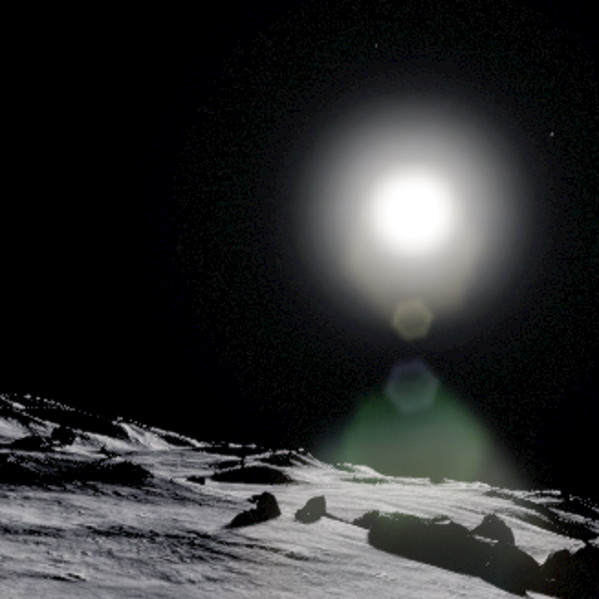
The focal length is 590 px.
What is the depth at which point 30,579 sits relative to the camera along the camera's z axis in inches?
643

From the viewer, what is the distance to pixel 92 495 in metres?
35.1

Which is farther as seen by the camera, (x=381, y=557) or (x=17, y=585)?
(x=381, y=557)

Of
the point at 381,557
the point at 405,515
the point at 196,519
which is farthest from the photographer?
the point at 405,515

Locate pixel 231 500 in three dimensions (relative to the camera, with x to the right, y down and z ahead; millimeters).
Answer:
(-4070, 13777, 39167)

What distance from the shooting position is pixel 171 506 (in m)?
33.7

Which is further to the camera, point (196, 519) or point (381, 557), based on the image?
point (196, 519)

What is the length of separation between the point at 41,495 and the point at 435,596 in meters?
23.2

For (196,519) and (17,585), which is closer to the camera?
(17,585)

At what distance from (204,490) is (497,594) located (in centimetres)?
2794

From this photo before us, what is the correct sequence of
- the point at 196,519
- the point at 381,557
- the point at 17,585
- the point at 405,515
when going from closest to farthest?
the point at 17,585, the point at 381,557, the point at 196,519, the point at 405,515

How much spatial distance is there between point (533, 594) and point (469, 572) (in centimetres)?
564

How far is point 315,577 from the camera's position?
771 inches

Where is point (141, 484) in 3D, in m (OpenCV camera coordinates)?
(-10.13, 13.09, 41.53)

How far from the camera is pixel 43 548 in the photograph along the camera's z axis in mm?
20592

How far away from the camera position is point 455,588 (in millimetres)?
20282

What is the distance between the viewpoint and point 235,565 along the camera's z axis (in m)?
20.6

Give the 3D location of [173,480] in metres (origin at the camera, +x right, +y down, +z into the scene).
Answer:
(-8.69, 13.83, 44.36)

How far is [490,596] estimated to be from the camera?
778 inches

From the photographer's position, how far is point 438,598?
18.3m

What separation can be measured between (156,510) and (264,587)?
51.5ft

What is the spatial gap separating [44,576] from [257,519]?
55.2 ft

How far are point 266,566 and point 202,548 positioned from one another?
3.45 meters
